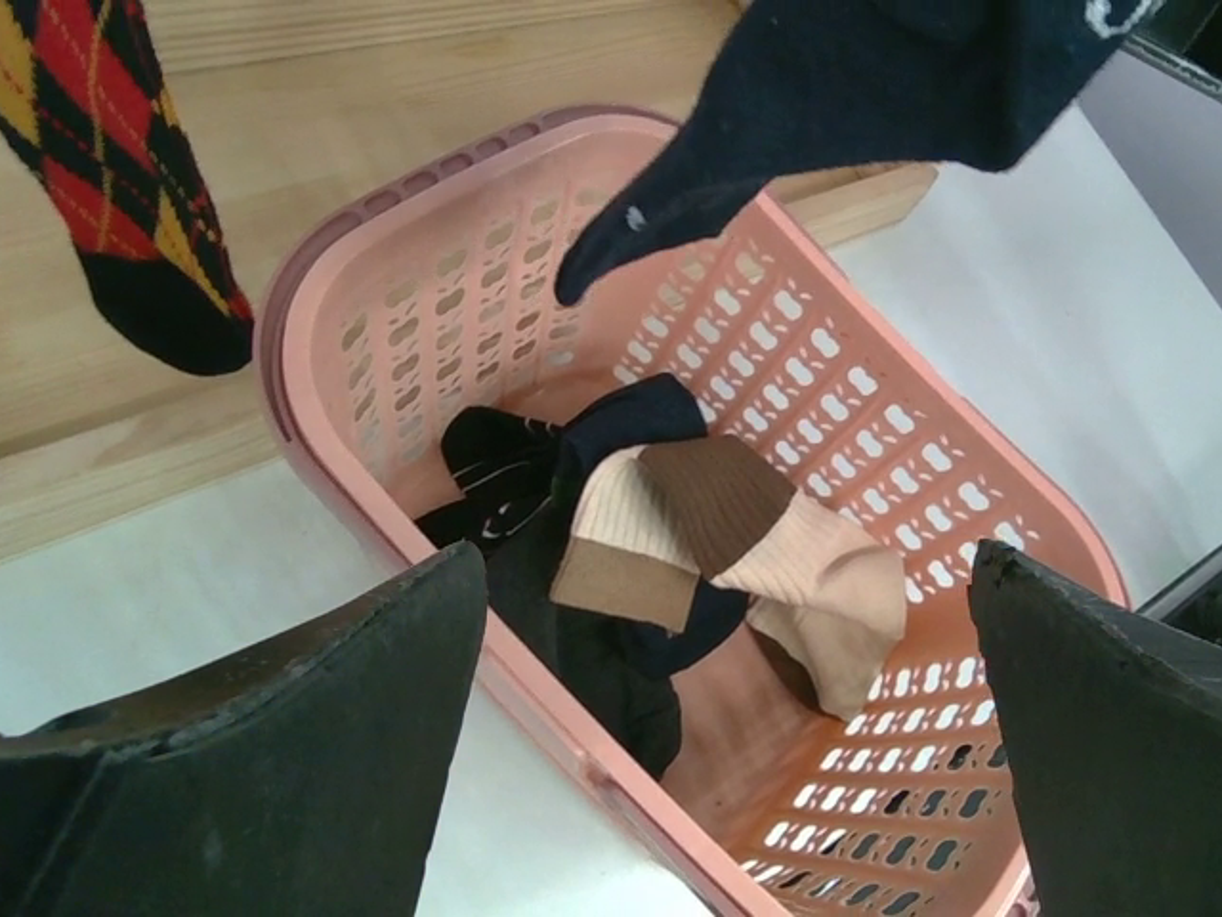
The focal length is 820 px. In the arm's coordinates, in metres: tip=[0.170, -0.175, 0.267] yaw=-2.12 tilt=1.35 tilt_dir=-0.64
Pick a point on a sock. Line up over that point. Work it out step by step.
Sock: pixel (54, 58)
Spot straight below the gripper: (514, 736)
Offset right in the picture ≈ -0.154 m
Offset up in the picture ≈ 0.126 m
Picture right, in the arm's axes = (cos(yaw), sin(yaw)) = (cos(-2.12), sin(-2.12)) = (-0.522, -0.853)
Picture up, in the arm's axes = (-sin(yaw), cos(yaw)) = (0.853, -0.522)
Move = offset right * picture right + offset up * picture up = -0.154 * (-0.522, -0.853) + 0.126 * (0.853, -0.522) = (0.188, 0.066) m
New position = tip + move = (0.170, -0.175) + (0.188, 0.066) = (0.358, -0.109) m
Distance to move = sqrt(0.188^2 + 0.066^2) = 0.199 m
Already lined up (within 0.02 m)? 0.199 >= 0.02, so no
